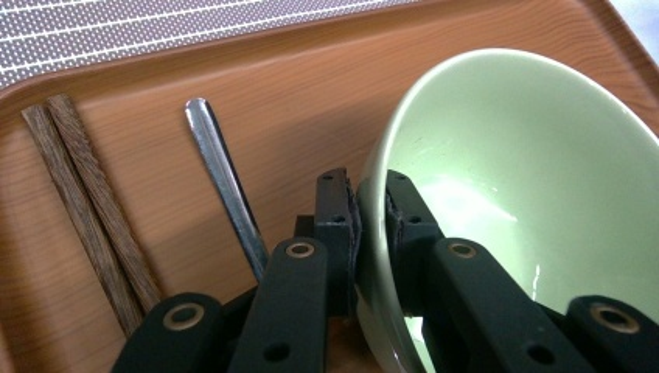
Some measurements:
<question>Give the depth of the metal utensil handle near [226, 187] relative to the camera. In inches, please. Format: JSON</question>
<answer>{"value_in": 5.1}</answer>
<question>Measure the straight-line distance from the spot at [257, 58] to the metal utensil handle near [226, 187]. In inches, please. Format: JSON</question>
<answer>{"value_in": 2.4}</answer>
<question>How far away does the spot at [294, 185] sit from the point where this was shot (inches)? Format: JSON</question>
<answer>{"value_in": 5.5}</answer>
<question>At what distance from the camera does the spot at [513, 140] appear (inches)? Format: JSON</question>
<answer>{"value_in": 4.6}</answer>
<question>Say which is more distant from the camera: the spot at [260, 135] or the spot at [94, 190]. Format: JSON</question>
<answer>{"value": "spot at [260, 135]"}</answer>
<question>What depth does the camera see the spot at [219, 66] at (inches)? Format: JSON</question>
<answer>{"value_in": 5.6}</answer>
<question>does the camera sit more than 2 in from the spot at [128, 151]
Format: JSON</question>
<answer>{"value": true}</answer>
